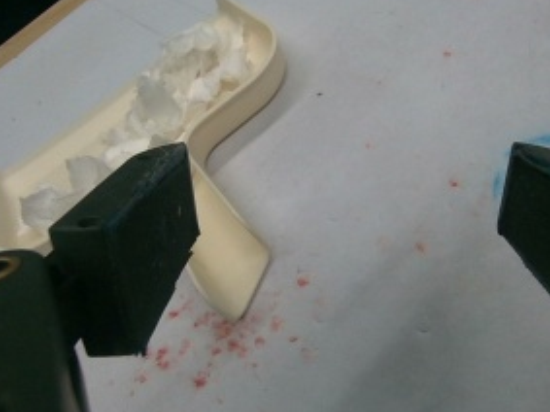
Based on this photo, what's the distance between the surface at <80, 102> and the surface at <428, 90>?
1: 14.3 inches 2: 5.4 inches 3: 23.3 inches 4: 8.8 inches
4
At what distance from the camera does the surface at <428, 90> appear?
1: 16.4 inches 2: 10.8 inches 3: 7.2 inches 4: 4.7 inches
3
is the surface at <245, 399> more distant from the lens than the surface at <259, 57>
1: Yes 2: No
2
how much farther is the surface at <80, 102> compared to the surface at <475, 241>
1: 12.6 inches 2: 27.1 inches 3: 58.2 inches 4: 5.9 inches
4
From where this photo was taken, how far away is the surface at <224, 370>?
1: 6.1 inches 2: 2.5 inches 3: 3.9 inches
1
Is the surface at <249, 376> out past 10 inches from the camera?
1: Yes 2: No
2
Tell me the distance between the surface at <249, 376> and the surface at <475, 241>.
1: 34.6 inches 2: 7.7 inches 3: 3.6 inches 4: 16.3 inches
3
